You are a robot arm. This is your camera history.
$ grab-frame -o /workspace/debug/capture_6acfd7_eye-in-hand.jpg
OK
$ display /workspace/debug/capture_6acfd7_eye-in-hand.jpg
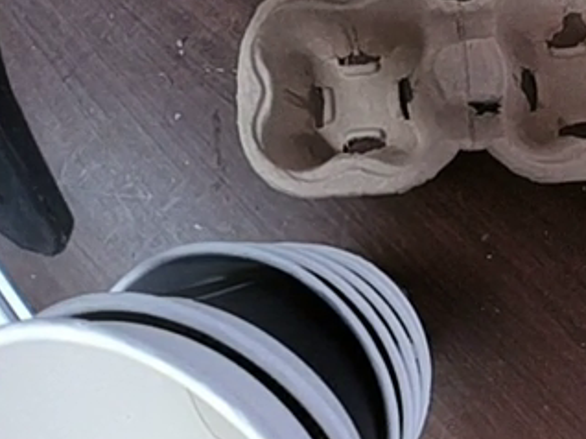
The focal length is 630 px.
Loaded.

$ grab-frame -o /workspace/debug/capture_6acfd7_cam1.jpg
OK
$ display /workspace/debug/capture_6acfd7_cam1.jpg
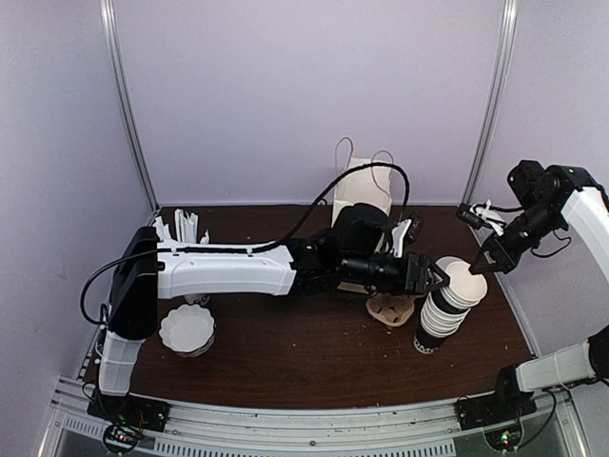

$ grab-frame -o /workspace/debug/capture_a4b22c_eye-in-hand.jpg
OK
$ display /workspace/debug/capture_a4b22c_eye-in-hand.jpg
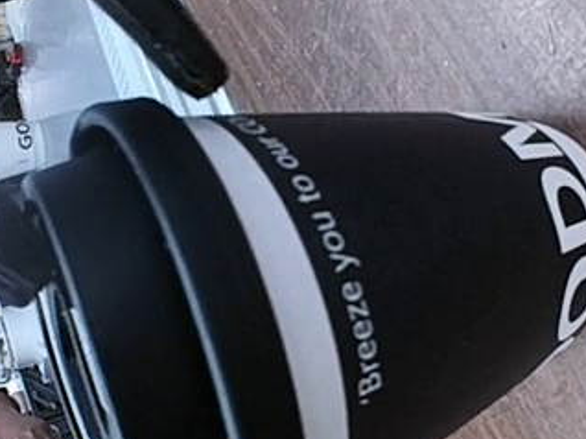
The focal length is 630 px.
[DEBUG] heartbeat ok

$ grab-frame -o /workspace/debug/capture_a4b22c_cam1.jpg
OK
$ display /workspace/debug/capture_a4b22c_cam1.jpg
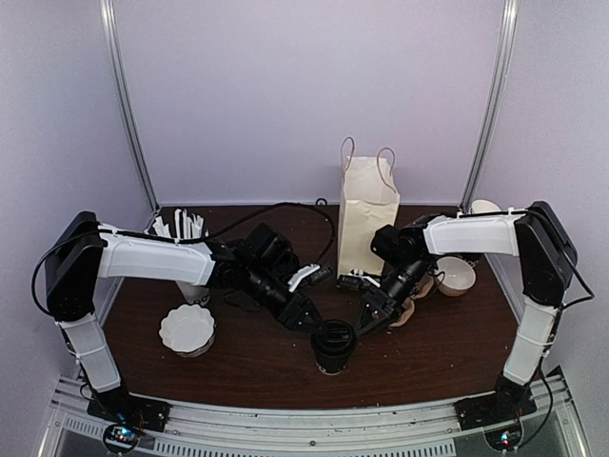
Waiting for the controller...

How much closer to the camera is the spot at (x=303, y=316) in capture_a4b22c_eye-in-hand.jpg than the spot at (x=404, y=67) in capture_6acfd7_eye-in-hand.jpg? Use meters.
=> 0.238 m.
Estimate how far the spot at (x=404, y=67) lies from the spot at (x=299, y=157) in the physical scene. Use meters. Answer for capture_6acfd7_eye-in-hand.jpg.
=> 0.073 m.
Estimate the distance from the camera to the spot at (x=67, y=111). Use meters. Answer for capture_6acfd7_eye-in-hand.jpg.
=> 0.376 m.
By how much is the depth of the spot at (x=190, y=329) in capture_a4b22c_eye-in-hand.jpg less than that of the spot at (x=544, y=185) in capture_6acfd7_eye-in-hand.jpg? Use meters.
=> 0.220 m.
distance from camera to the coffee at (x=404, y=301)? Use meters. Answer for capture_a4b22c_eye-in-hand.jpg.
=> 0.088 m.
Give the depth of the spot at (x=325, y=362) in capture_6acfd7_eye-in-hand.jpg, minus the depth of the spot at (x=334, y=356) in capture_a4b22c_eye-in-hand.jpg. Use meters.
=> 0.046 m.
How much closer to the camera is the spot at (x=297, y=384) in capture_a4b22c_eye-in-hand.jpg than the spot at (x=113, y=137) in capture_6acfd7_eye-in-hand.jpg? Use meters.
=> 0.289 m.
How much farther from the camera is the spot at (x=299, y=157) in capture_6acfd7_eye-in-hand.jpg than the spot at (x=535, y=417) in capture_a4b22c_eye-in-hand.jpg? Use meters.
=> 0.141 m.
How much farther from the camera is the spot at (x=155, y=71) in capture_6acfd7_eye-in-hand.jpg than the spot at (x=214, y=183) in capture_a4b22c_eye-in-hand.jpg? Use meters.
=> 0.278 m.
